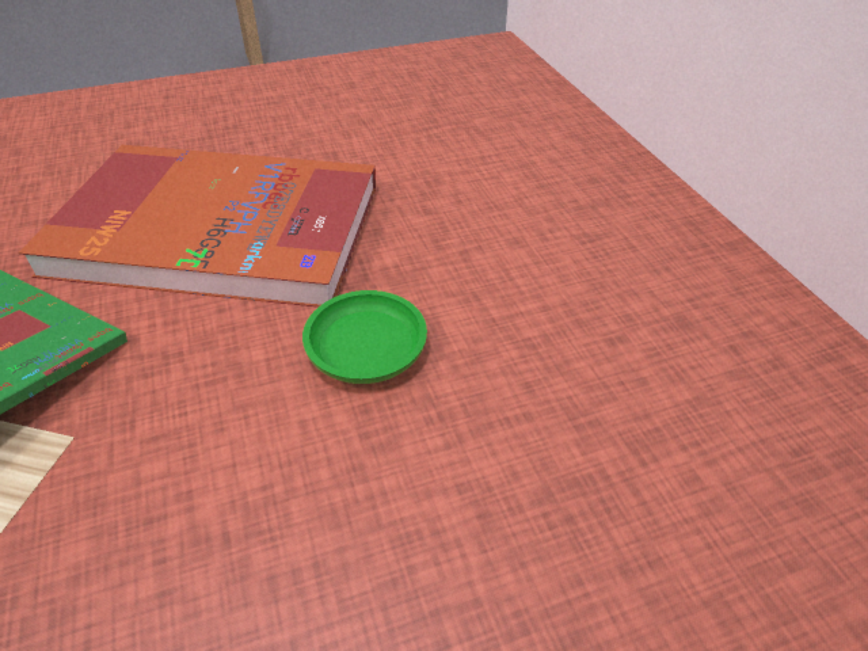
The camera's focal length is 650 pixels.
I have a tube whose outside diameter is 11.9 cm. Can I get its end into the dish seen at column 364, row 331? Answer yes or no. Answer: no
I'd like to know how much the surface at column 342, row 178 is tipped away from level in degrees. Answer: 0
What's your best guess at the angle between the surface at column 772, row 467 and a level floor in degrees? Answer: 0
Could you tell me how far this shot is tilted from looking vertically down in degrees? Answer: 45
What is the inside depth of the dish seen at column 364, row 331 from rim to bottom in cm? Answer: 0.9
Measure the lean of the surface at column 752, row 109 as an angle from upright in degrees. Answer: 0
